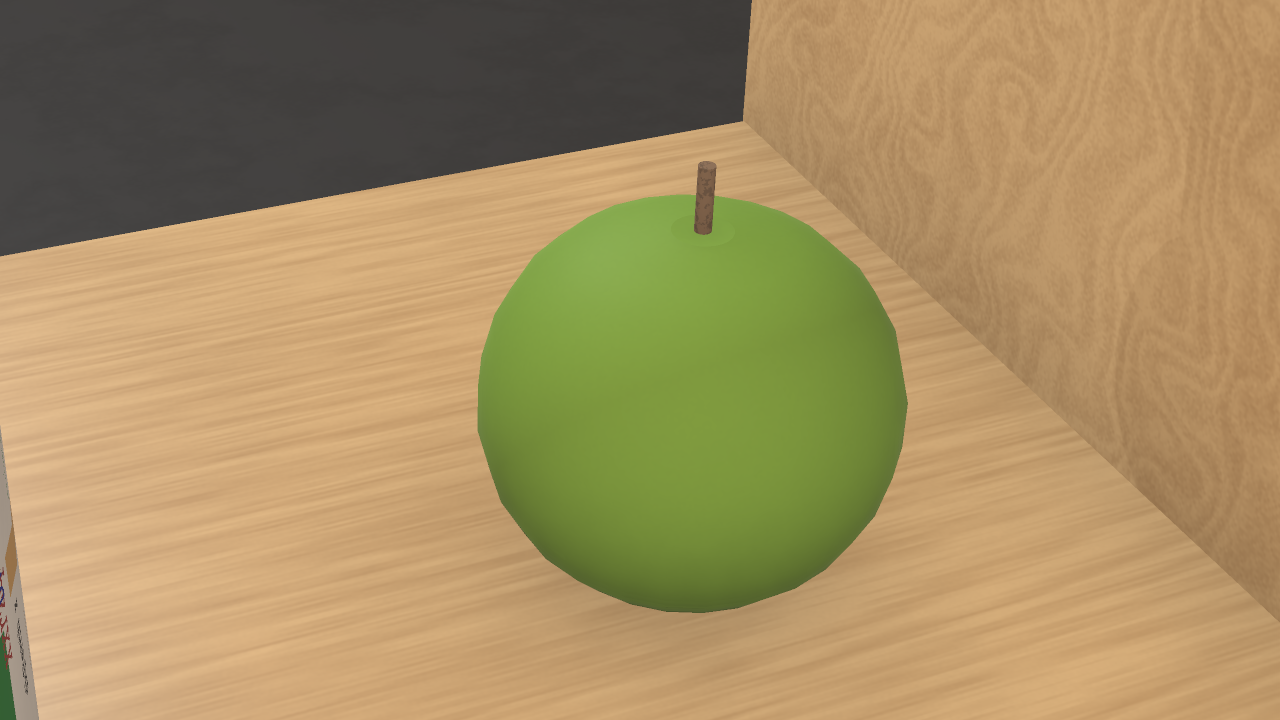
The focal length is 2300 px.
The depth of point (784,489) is 30.6 centimeters.
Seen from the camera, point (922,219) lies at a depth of 41.3 centimeters.
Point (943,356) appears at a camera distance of 39.9 centimeters.
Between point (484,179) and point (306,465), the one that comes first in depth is point (306,465).
